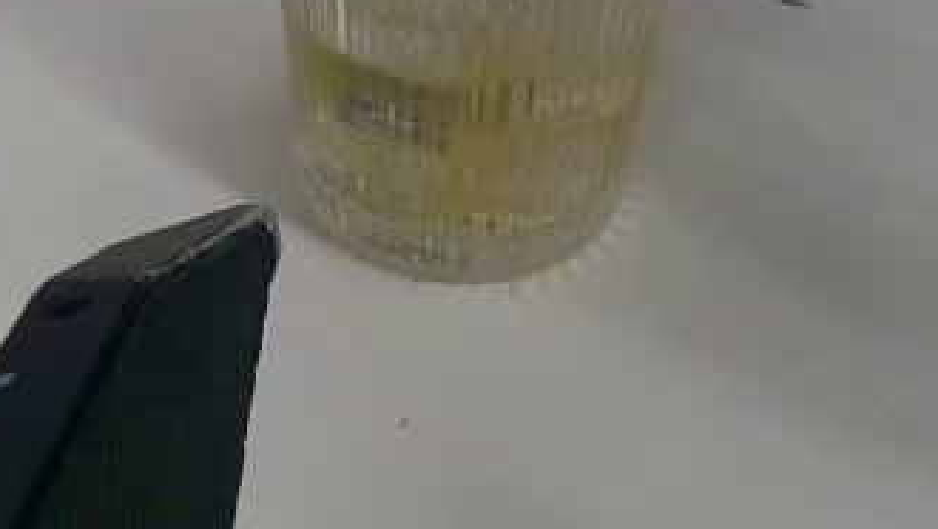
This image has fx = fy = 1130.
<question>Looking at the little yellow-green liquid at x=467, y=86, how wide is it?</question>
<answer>The physical width of the little yellow-green liquid at x=467, y=86 comes out to 6.0 cm.</answer>
